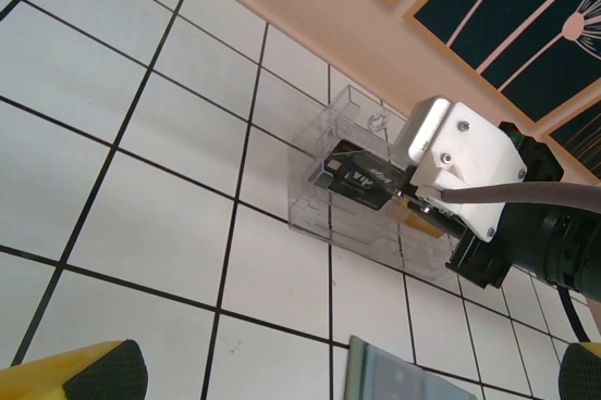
How deep is the black VIP card relative to the fingertips, in the gripper's pointing direction? Answer in a sentence.
The forward distance from the fingertips along the gripper's axis to the black VIP card is 30.6 cm.
How far must I translate sideways so my jaws align with the black VIP card? Answer in a sentence.
The lateral offset of the black VIP card from the gripper fingertips is 0.6 cm right.
